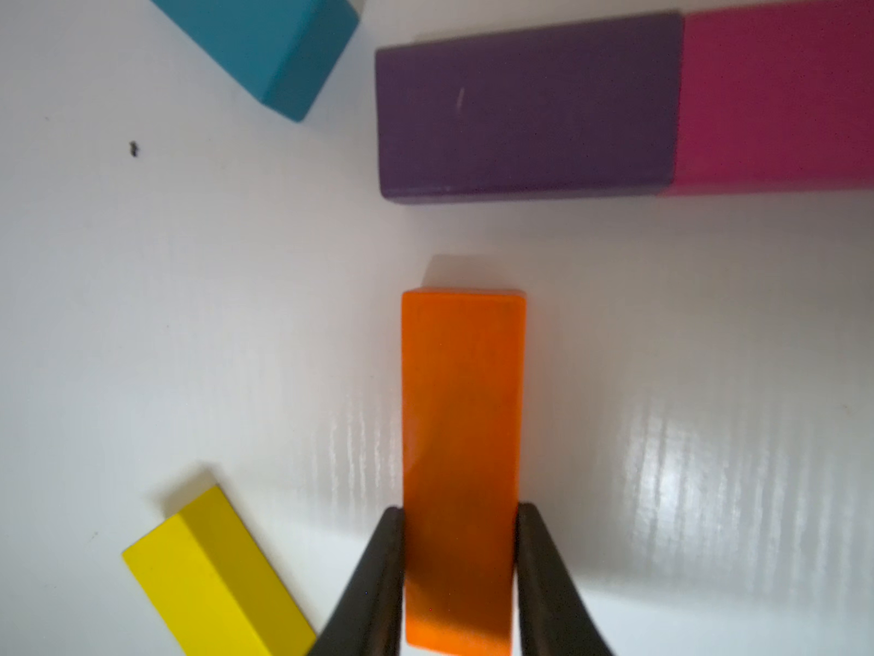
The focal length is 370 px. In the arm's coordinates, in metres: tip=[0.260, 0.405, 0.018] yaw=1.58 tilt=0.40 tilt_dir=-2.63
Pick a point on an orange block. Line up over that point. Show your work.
Orange block: at (462, 454)
Going straight down, the gripper lands at: (453, 535)
Error right in the picture ≈ 0.003 m
Error up in the picture ≈ 0.024 m
Picture right, in the arm's axes = (cos(yaw), sin(yaw)) = (cos(1.58), sin(1.58)) = (-0.009, 1.000)
Picture up, in the arm's axes = (-sin(yaw), cos(yaw)) = (-1.000, -0.009)
Move = error right · picture right + error up · picture up = 0.003 · (-0.009, 1.000) + 0.024 · (-1.000, -0.009) = (-0.024, 0.003) m
New position = tip + move = (0.260, 0.405) + (-0.024, 0.003) = (0.236, 0.408) m
Length of the move = √((-0.024)² + 0.003²) = 0.024 m
Lined up already (within 0.02 m)? 0.024 ≥ 0.02, so no
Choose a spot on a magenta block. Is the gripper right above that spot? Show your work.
Magenta block: at (827, 95)
Going straight down, the gripper lands at: (453, 535)
Error right in the picture ≈ 0.069 m
Error up in the picture ≈ 0.091 m
Picture right, in the arm's axes = (cos(yaw), sin(yaw)) = (cos(1.58), sin(1.58)) = (-0.009, 1.000)
Picture up, in the arm's axes = (-sin(yaw), cos(yaw)) = (-1.000, -0.009)
Move = error right · picture right + error up · picture up = 0.069 · (-0.009, 1.000) + 0.091 · (-1.000, -0.009) = (-0.092, 0.068) m
New position = tip + move = (0.260, 0.405) + (-0.092, 0.068) = (0.168, 0.473) m
Length of the move = √((-0.092)² + 0.068²) = 0.114 m
Lined up (within 0.02 m)? 0.114 ≥ 0.02, so no
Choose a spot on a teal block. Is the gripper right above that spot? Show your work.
Teal block: at (266, 45)
Going straight down, the gripper lands at: (453, 535)
Error right in the picture ≈ -0.044 m
Error up in the picture ≈ 0.111 m
Picture right, in the arm's axes = (cos(yaw), sin(yaw)) = (cos(1.58), sin(1.58)) = (-0.009, 1.000)
Picture up, in the arm's axes = (-sin(yaw), cos(yaw)) = (-1.000, -0.009)
Move = error right · picture right + error up · picture up = -0.044 · (-0.009, 1.000) + 0.111 · (-1.000, -0.009) = (-0.111, -0.045) m
New position = tip + move = (0.260, 0.405) + (-0.111, -0.045) = (0.149, 0.360) m
Length of the move = √((-0.111)² + (-0.045)²) = 0.120 m
Lined up (within 0.02 m)? 0.120 ≥ 0.02, so no
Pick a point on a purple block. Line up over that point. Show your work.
Purple block: at (528, 107)
Going straight down, the gripper lands at: (453, 535)
Error right in the picture ≈ 0.016 m
Error up in the picture ≈ 0.094 m
Picture right, in the arm's axes = (cos(yaw), sin(yaw)) = (cos(1.58), sin(1.58)) = (-0.009, 1.000)
Picture up, in the arm's axes = (-sin(yaw), cos(yaw)) = (-1.000, -0.009)
Move = error right · picture right + error up · picture up = 0.016 · (-0.009, 1.000) + 0.094 · (-1.000, -0.009) = (-0.094, 0.015) m
New position = tip + move = (0.260, 0.405) + (-0.094, 0.015) = (0.166, 0.420) m
Length of the move = √((-0.094)² + 0.015²) = 0.095 m
Lined up already (within 0.02 m)? 0.095 ≥ 0.02, so no
